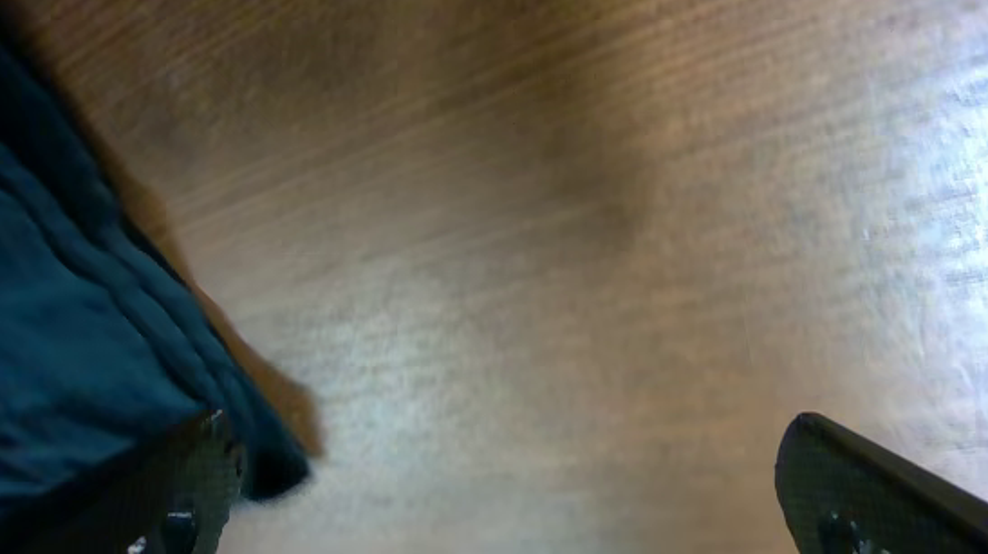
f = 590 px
What's the distance from the claw tips to the cloth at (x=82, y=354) in inches? Just the number.
=> 6.9
